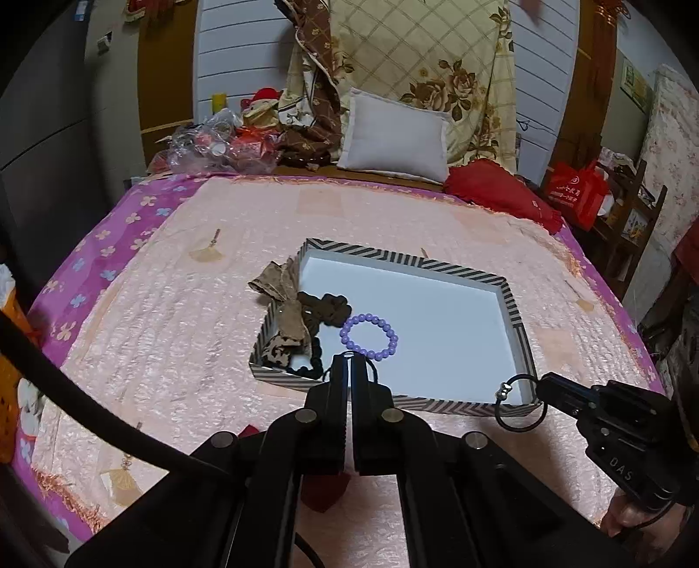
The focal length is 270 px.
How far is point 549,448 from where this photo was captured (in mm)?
223

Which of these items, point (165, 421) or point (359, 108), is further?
point (359, 108)

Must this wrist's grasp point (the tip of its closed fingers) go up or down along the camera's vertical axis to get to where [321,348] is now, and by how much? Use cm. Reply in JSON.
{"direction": "down", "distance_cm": 2.8}

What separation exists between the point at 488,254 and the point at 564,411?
433mm

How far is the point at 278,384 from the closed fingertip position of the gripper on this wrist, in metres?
0.164

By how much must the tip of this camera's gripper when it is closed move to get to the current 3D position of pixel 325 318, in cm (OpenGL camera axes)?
(-2.9, 0.5, -19.0)

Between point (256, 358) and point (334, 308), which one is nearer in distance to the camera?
point (256, 358)

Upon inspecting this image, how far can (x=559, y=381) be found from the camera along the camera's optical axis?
0.142m

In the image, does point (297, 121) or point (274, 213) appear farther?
point (297, 121)

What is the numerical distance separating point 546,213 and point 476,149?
0.448 meters

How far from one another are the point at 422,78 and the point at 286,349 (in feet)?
3.552

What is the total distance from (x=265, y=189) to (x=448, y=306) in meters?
0.497

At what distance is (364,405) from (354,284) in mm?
309

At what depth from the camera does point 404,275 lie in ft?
1.361

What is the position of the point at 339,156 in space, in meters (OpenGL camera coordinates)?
(-0.036, 0.484, -0.862)

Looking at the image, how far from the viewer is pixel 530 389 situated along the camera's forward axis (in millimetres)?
262

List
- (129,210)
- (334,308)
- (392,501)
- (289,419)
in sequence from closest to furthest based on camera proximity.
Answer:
(289,419) → (392,501) → (334,308) → (129,210)

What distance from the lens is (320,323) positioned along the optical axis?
0.325 metres

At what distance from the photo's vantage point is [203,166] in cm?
69.9

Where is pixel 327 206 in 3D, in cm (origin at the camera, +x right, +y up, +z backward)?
(-4.9, 18.9, -56.1)

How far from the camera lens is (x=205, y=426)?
222 millimetres

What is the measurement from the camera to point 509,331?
346mm

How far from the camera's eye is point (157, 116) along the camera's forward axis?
0.815 meters

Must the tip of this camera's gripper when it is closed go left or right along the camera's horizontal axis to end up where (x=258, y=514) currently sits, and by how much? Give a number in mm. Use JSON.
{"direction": "left", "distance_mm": 20}

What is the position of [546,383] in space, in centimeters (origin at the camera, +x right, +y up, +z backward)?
(14.2, -6.5, -14.8)

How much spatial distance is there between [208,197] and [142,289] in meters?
0.305

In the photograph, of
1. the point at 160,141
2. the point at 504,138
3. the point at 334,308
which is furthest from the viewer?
the point at 504,138
